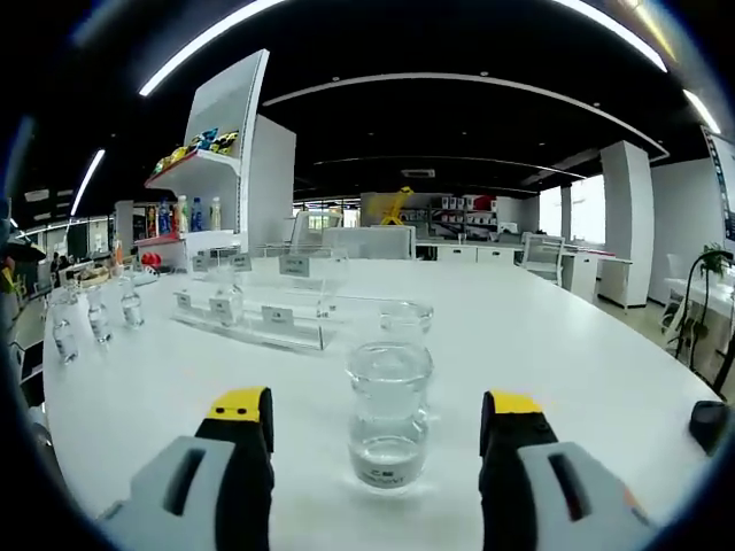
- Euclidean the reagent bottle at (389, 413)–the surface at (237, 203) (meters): 1.262
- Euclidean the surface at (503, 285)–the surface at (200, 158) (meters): 1.285
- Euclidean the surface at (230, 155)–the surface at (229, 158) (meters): 0.124
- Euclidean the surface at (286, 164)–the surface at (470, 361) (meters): 3.849
